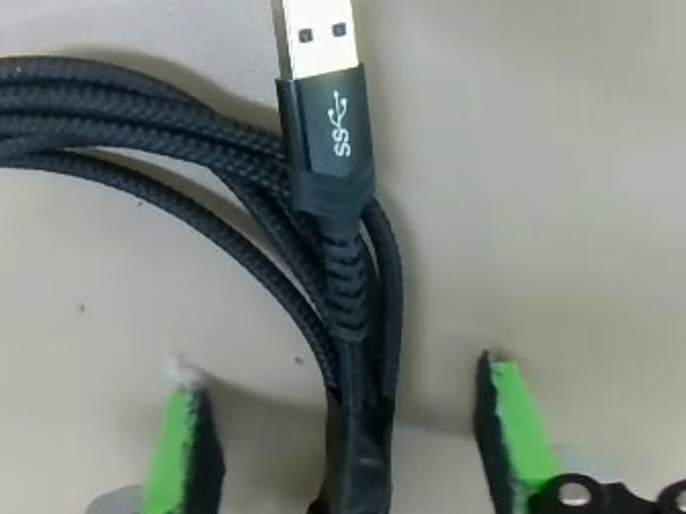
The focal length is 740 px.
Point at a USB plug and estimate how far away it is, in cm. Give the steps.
Position in the image: (322, 70)
Edge pixels: (284, 117), (368, 109)
Size in the image = √((368 − 284)² + (117 − 109)²) = 84 px
True size ≈ 1.3 cm
Distance from the camera = focal length × true size / size in the image = 740 × 1.3 / 84 = 11.5 cm
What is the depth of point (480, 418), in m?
0.145
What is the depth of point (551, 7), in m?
0.122
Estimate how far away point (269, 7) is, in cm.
12.1
